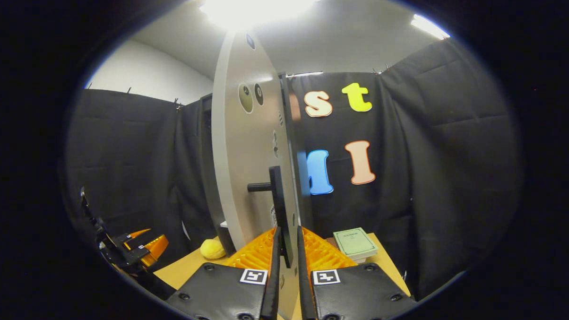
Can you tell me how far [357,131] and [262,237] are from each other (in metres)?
0.93

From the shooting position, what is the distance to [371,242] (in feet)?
1.58

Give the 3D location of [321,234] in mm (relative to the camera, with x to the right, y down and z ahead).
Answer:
(238, 550, 846)

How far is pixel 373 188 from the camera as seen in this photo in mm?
805

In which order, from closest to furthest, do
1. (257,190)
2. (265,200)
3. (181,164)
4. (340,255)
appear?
1. (340,255)
2. (257,190)
3. (265,200)
4. (181,164)

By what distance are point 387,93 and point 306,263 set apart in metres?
1.17

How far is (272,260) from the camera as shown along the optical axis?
0.260ft

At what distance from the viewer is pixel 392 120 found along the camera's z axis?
767mm

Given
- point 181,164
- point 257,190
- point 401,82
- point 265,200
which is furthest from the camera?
point 181,164

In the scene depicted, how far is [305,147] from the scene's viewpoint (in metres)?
0.90

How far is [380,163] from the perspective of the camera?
80.7 cm

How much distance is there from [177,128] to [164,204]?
0.76m

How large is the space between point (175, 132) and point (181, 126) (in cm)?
8.8

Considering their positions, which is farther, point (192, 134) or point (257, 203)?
point (192, 134)

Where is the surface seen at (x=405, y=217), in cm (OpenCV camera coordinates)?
(78.5, 41.5, 67.7)

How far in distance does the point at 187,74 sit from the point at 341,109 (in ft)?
7.82

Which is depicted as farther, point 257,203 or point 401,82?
point 401,82

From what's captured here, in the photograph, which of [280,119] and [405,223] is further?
[405,223]

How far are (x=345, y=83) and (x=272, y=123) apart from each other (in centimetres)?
93.8

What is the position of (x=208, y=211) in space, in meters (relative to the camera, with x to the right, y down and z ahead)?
(-0.559, 0.414, 0.936)

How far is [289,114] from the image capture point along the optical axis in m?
0.44

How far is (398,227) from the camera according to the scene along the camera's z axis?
71.4 cm

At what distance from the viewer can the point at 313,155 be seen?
0.89 metres
